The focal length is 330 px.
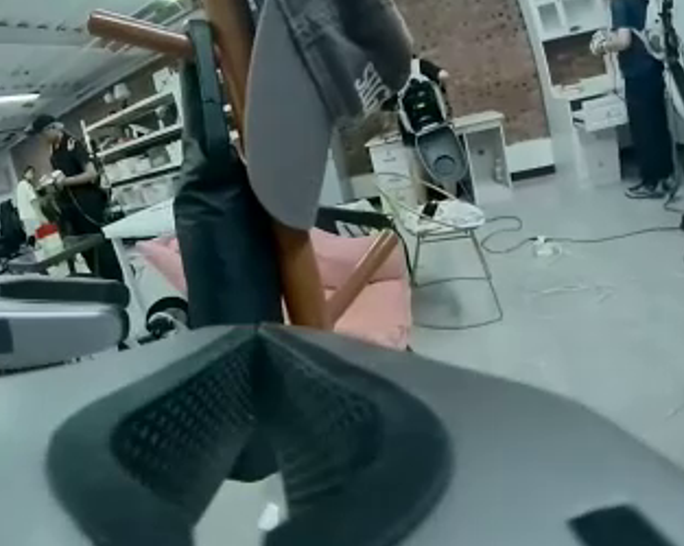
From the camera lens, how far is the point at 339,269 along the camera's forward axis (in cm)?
124.8

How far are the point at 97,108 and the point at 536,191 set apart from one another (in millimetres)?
5332

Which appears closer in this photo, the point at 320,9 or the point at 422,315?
the point at 320,9

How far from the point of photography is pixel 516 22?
2.39m

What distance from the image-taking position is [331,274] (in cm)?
126.4

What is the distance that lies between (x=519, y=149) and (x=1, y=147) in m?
7.05

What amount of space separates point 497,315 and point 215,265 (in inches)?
64.30

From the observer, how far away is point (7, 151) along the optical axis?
332.4cm

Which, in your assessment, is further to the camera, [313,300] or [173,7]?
[173,7]

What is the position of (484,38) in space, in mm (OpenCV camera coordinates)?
(1446, -2026, 2529)

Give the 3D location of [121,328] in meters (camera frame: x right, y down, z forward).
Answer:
(-0.116, 0.037, 0.160)

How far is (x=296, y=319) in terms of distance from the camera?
0.812 feet

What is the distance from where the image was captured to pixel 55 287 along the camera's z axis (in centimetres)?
14.8

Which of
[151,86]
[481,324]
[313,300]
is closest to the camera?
[313,300]

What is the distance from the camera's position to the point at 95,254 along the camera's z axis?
7.550 ft

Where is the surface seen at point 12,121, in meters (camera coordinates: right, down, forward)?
(-4.757, -1.872, 2.922)

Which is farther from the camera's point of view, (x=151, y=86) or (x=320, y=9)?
(x=151, y=86)

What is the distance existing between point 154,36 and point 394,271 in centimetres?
112.8

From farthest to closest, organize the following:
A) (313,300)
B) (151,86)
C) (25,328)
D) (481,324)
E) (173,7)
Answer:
(151,86), (173,7), (481,324), (313,300), (25,328)

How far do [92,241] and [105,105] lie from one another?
2.75 meters

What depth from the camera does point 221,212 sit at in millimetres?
188

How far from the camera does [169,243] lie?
0.93m

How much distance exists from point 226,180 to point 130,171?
4.29 meters
